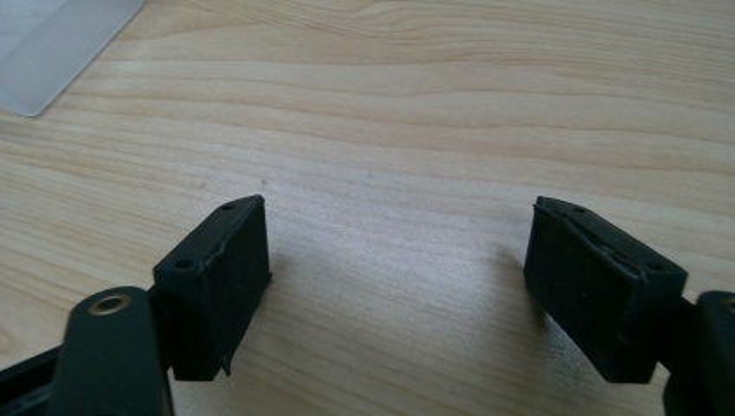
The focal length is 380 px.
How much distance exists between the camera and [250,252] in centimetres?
8.1

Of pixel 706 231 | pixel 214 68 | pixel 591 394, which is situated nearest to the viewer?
pixel 591 394

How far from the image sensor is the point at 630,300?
0.204ft

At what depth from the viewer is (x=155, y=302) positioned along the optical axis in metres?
0.064

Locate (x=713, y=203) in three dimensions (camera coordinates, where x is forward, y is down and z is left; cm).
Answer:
(11.5, -0.1, -10.7)

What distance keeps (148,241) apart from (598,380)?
0.126m

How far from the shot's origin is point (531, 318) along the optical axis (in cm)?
9.9

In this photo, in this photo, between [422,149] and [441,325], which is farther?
[422,149]

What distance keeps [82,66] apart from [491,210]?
15.8 centimetres

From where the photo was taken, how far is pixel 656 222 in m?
0.112

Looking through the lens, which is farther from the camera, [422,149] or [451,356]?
[422,149]

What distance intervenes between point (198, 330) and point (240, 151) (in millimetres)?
73

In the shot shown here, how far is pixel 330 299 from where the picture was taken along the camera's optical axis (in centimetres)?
10.1

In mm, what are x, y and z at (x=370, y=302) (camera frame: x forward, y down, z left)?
(101, 25, -1)

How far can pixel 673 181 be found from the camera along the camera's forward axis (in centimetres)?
11.9

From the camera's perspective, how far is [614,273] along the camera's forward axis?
65mm

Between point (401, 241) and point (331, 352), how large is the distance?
36 millimetres
